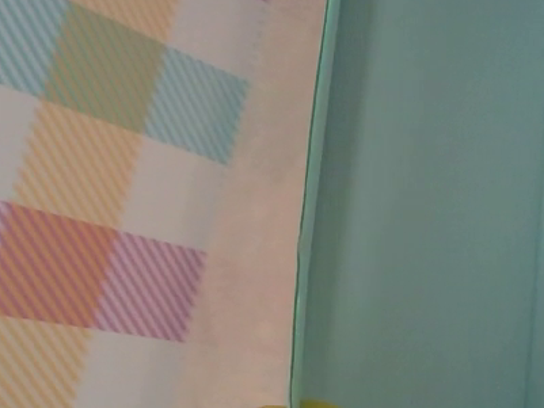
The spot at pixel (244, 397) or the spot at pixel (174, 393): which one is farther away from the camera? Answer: the spot at pixel (174, 393)
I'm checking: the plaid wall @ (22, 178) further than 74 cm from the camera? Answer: no
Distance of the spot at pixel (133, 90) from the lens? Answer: 47.8 cm
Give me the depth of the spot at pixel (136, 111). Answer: 47.9 cm
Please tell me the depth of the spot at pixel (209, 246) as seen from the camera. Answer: 48.7 cm
